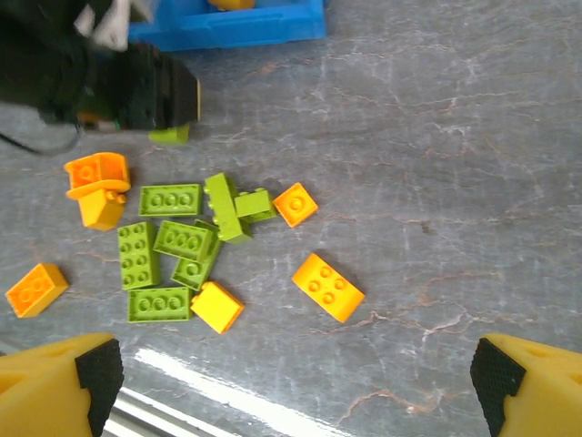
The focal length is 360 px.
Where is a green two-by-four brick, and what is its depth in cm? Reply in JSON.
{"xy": [148, 304], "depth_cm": 34.6}
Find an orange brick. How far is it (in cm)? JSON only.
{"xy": [45, 282], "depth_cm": 36.2}
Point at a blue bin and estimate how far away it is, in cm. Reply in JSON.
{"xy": [186, 25], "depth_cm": 34.9}
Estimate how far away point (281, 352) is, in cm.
32.7
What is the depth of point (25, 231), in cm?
40.1
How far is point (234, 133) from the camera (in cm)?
37.9
